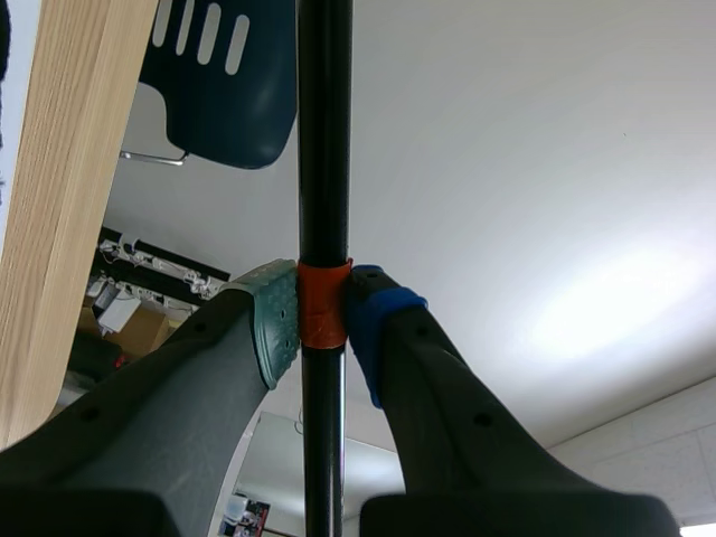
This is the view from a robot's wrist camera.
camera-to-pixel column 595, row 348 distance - 1.6 meters
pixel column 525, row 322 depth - 1.6 meters
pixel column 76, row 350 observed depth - 1.8 meters
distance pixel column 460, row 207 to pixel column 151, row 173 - 1.0 meters
